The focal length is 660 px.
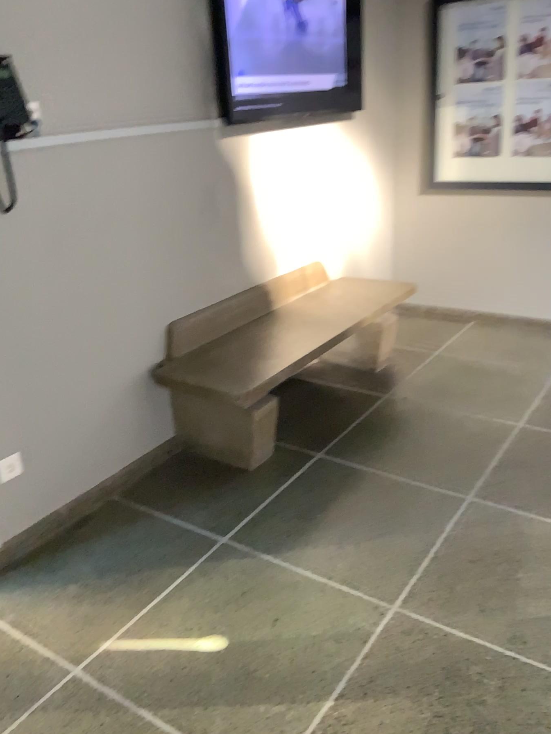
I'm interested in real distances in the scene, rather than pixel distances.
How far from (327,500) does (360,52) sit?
9.20ft

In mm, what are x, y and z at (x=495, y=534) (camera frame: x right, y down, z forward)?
(793, 602, 2370)

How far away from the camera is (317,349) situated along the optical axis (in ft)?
9.76

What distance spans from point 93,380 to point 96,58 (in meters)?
1.20

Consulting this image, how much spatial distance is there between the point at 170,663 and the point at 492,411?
2013 millimetres

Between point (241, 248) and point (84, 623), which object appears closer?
point (84, 623)

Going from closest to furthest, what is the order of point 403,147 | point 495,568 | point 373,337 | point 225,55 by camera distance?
1. point 495,568
2. point 225,55
3. point 373,337
4. point 403,147

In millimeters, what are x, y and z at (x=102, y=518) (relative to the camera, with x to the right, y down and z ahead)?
(-688, 605, 2623)

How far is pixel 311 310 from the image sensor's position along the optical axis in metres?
3.44

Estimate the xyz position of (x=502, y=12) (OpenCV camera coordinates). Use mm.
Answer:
(1292, -2024, 3737)

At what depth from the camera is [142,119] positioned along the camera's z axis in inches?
103

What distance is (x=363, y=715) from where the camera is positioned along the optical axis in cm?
172

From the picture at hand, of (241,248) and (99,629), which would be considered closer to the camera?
(99,629)

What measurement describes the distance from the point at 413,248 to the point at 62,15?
289cm

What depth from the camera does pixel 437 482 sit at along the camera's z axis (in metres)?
2.71

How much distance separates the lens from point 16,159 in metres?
2.18

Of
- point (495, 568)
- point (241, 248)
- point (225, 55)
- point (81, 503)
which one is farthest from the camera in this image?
point (241, 248)

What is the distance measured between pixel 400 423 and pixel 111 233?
1.60 metres

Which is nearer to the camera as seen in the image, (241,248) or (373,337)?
(241,248)

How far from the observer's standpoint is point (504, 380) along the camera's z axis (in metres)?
3.56

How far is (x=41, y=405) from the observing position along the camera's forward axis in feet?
8.00

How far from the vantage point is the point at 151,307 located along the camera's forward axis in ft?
9.31

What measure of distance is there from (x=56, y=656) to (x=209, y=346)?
4.91ft
